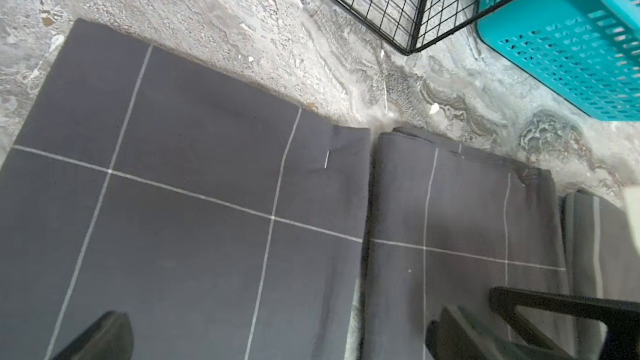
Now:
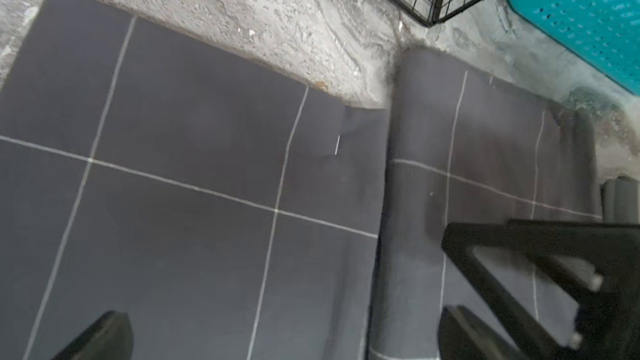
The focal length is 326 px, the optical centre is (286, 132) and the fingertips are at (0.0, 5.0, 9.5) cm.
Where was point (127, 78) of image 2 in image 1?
[144, 99]
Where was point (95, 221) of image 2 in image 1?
[113, 226]
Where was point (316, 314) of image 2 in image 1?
[307, 311]
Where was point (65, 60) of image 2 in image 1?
[89, 83]
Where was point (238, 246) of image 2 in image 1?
[238, 249]
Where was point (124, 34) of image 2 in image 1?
[142, 60]
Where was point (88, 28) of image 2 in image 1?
[109, 55]
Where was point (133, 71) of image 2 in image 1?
[148, 93]
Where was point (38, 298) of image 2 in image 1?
[62, 293]
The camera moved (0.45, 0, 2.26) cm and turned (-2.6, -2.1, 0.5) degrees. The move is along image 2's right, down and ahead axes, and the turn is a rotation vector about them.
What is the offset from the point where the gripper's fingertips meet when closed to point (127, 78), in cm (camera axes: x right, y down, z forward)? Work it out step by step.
In image 1: (144, 99)
Lens distortion: small
With the camera's turn undone = (144, 99) rotated by (2.6, 2.1, -0.5) degrees = (157, 86)
Disparity in x = 157 - 127 = 30 px
Pixels from centre = 157 - 286 = -129 px
Depth = (focal length · move right - pixels from centre · move ahead) / disparity = (326 · 0.45 - (-129) · 2.26) / 30 = (146.7 - (-291.54)) / 30 = 438.24 / 30 = 14.6 cm
Right of the camera = (x - centre x) · depth / focal length = (127 - 286) · 14.6 / 326 = -7.1 cm
Down from the camera = (y - centre y) · depth / focal length = (78 - 132) · 14.6 / 326 = -2.4 cm
From the fingertips = (right, down, depth) - fingertips = (-7.1, -2.4, 14.6) - (0.0, 5.0, 9.5) = (-7.1, -7.4, 5.1) cm
Would the fingertips close on that exact spot? no
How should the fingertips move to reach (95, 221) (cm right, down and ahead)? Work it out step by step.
In image 1: (113, 226)
Lens distortion: small
With the camera's turn undone = (113, 226) rotated by (2.6, 2.1, -0.5) degrees = (131, 210)
Disparity in x = 131 - 95 = 36 px
Pixels from centre = 131 - 286 = -155 px
Depth = (focal length · move right - pixels from centre · move ahead) / disparity = (326 · 0.45 - (-155) · 2.26) / 36 = (146.7 - (-350.3)) / 36 = 497 / 36 = 13.8 cm
Right of the camera ≈ -8.1 cm
Down from the camera ≈ 3.6 cm
From the fingertips = (right, down, depth) - fingertips = (-8.1, 3.6, 13.8) - (0.0, 5.0, 9.5) = (-8.1, -1.4, 4.3) cm
Would the fingertips close on that exact spot? no
